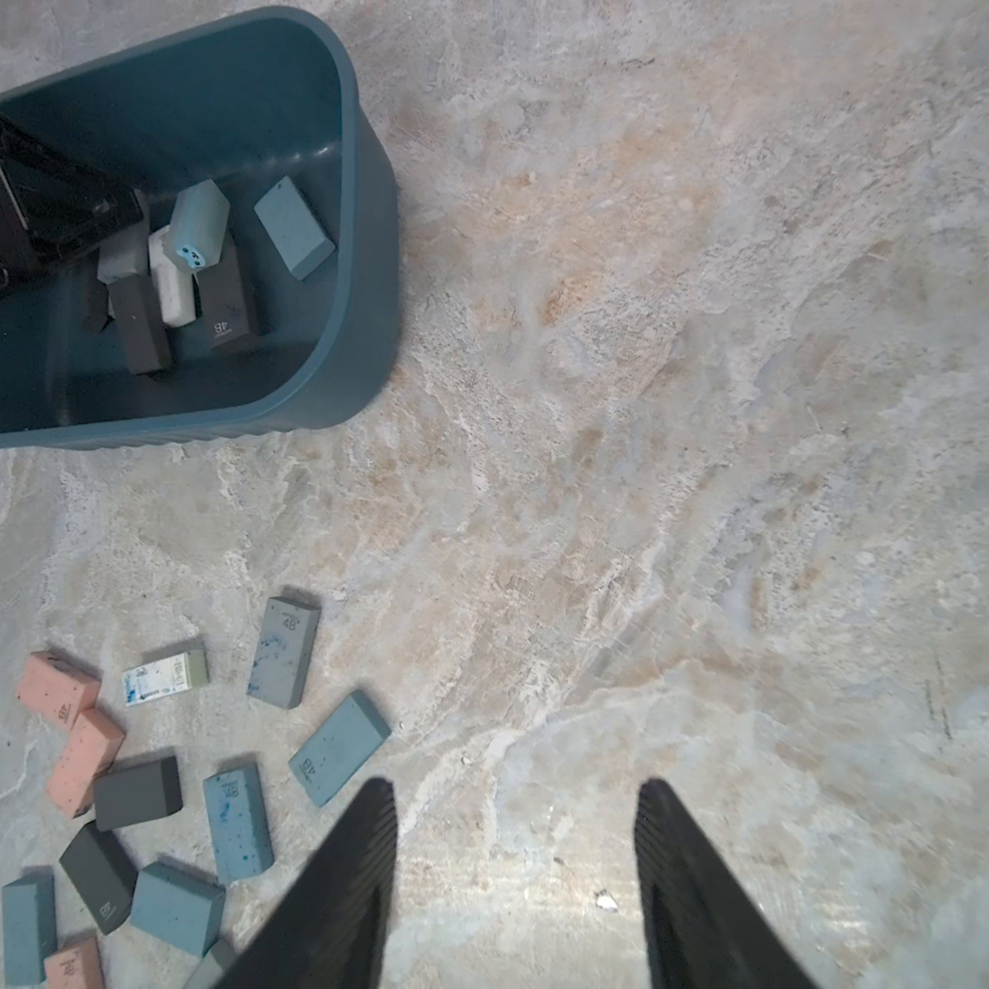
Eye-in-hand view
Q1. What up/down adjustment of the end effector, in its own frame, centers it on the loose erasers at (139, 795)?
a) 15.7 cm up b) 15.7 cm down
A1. b

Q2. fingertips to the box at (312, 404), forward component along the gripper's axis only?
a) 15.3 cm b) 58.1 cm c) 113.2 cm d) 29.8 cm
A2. a

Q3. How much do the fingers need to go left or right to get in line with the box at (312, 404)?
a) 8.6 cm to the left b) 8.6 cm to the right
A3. a

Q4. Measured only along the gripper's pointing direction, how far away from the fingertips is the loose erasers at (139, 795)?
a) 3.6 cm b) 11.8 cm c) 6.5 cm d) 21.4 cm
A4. b

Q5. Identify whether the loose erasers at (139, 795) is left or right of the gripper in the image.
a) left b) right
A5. a

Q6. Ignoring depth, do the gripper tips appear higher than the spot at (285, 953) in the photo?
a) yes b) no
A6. a

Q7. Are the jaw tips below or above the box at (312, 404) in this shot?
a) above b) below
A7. b

